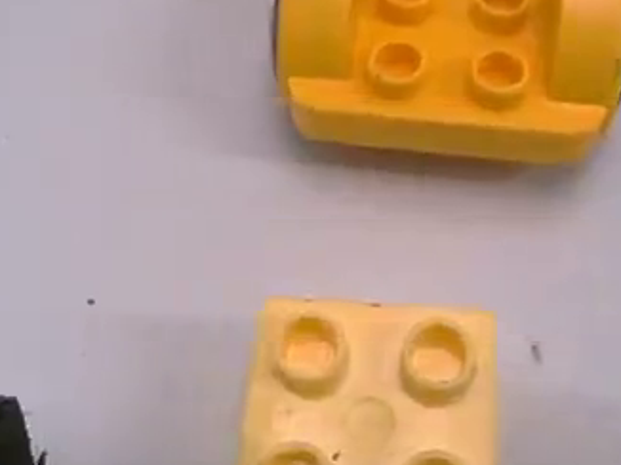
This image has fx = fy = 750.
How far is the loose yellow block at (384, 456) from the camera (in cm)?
9.0
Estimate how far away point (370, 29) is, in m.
0.125
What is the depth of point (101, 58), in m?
0.148
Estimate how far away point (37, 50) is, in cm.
14.9
